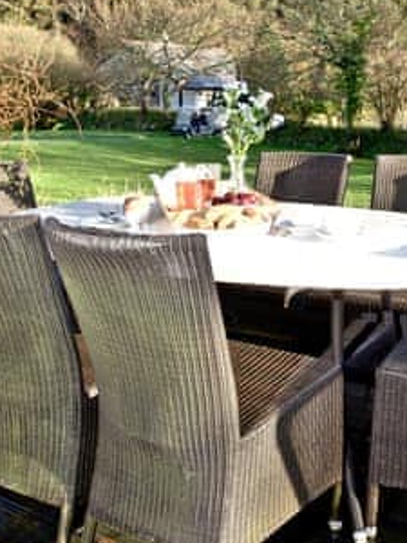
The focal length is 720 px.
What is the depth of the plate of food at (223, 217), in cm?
245.3
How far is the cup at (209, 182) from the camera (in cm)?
269.5
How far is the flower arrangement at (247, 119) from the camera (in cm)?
275.4
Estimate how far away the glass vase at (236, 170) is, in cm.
284.0
